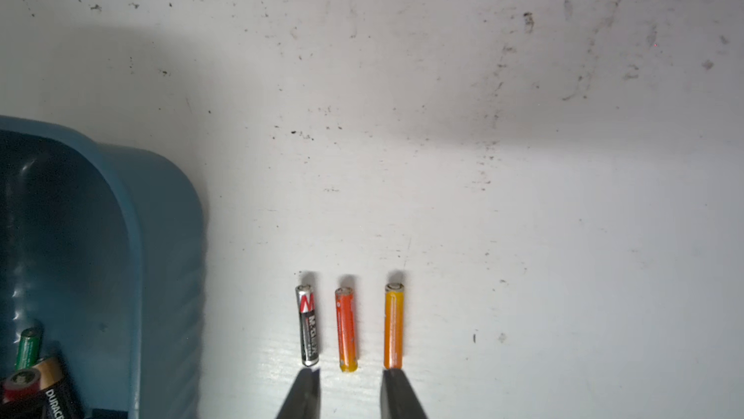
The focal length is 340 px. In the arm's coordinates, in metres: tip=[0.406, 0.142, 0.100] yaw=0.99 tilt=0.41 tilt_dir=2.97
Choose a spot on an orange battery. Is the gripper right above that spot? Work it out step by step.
Orange battery: pixel (342, 296)
Spot straight below the gripper: (371, 278)
Offset right in the picture ≈ -0.014 m
Offset up in the picture ≈ -0.007 m
Picture right, in the arm's axes = (cos(yaw), sin(yaw)) = (cos(0.99), sin(0.99)) = (0.549, 0.836)
Picture up, in the arm's axes = (-sin(yaw), cos(yaw)) = (-0.836, 0.549)
Move = offset right · picture right + offset up · picture up = -0.014 · (0.549, 0.836) + (-0.007) · (-0.836, 0.549) = (-0.002, -0.016) m
Target = tip + move = (0.406, 0.142) + (-0.002, -0.016) = (0.404, 0.126) m
Length of the move = √((-0.002)² + (-0.016)²) = 0.016 m
Lined up (within 0.02 m)? 0.016 < 0.02, so yes
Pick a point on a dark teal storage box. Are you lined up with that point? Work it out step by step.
Dark teal storage box: pixel (20, 221)
Spot straight below the gripper: (371, 278)
Offset right in the picture ≈ -0.233 m
Offset up in the picture ≈ 0.023 m
Picture right, in the arm's axes = (cos(yaw), sin(yaw)) = (cos(0.99), sin(0.99)) = (0.549, 0.836)
Picture up, in the arm's axes = (-sin(yaw), cos(yaw)) = (-0.836, 0.549)
Move = offset right · picture right + offset up · picture up = -0.233 · (0.549, 0.836) + 0.023 · (-0.836, 0.549) = (-0.147, -0.182) m
Target = tip + move = (0.406, 0.142) + (-0.147, -0.182) = (0.259, -0.040) m
Length of the move = √((-0.147)² + (-0.182)²) = 0.234 m
Lined up (within 0.02 m)? 0.234 ≥ 0.02, so no
